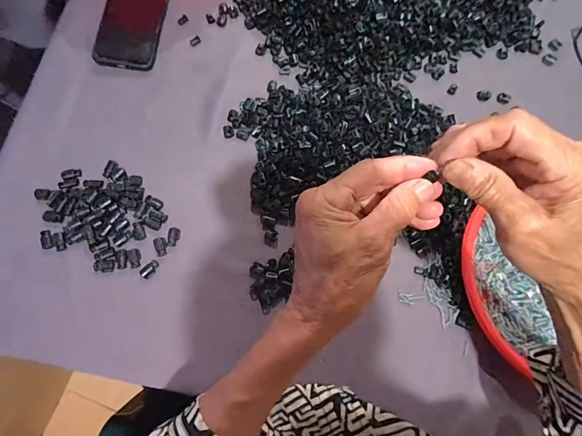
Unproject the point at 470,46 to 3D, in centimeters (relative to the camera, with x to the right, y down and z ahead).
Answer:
(24.0, -23.1, 50.0)

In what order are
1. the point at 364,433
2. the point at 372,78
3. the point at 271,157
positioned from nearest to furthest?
the point at 364,433
the point at 271,157
the point at 372,78

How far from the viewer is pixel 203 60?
18.27 inches

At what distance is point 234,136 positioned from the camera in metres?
0.44

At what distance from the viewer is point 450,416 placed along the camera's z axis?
1.307ft

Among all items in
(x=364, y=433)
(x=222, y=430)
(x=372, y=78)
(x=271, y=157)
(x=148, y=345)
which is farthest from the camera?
(x=372, y=78)

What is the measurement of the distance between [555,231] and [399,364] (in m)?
0.26

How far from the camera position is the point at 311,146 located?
42.3 centimetres

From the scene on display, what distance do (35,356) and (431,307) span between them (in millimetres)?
424

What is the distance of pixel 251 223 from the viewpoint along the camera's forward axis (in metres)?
0.42

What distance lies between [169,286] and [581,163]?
36.3 centimetres

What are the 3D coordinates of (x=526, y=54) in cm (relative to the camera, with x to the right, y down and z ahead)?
(31.8, -22.3, 50.9)

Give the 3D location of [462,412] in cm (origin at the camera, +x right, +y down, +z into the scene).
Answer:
(17.7, 20.0, 40.0)

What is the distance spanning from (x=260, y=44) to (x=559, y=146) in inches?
15.34

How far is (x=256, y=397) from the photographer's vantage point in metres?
0.24

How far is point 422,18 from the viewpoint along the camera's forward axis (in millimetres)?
483

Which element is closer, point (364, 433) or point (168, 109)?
point (364, 433)

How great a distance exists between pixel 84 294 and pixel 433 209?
35.5 centimetres

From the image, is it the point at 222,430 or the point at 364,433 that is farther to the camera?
the point at 364,433

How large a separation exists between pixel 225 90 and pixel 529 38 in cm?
41.9

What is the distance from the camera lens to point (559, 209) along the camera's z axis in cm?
19.4

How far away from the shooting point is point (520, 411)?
402 millimetres
